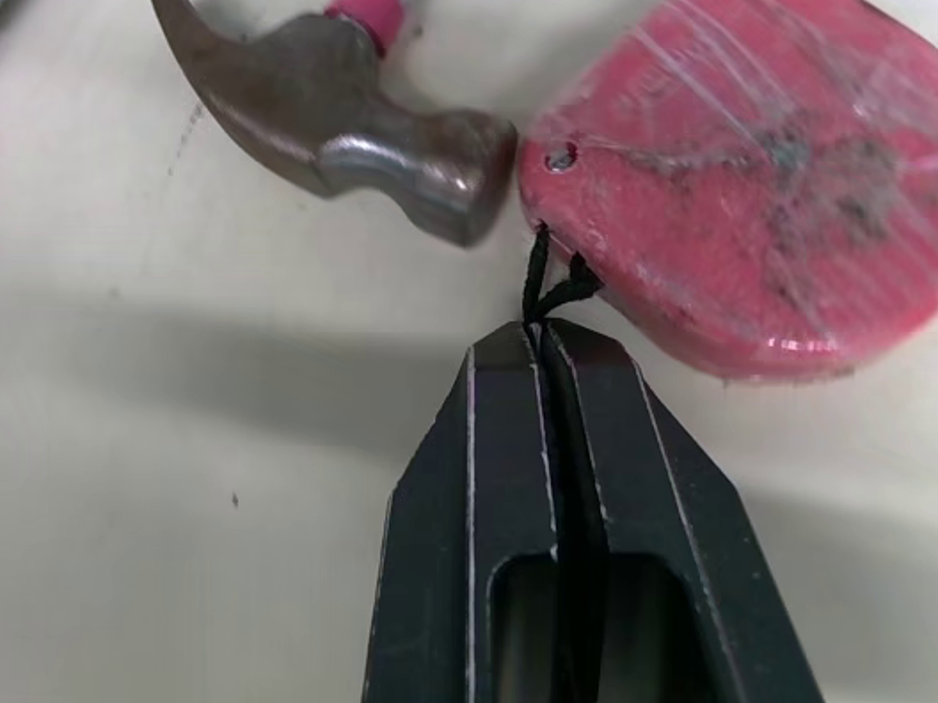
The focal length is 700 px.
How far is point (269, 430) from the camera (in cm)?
10.0
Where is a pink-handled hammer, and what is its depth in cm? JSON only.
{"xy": [341, 118], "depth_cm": 10.4}
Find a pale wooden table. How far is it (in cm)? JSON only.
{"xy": [109, 462], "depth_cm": 10.1}
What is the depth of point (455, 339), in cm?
10.1
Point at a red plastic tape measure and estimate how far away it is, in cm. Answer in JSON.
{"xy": [766, 215], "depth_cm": 8.3}
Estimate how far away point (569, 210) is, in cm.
8.7
